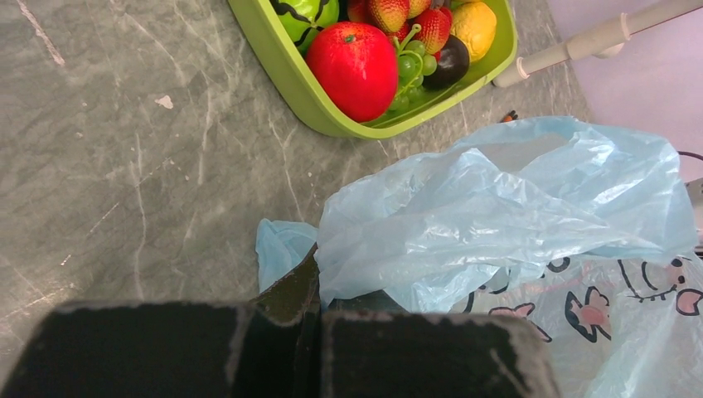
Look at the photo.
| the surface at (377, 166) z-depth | 0.399 m |
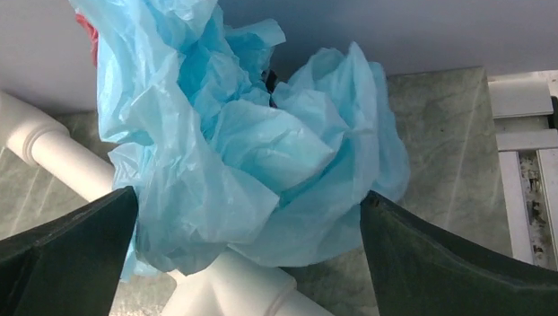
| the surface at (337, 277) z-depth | 0.198 m |
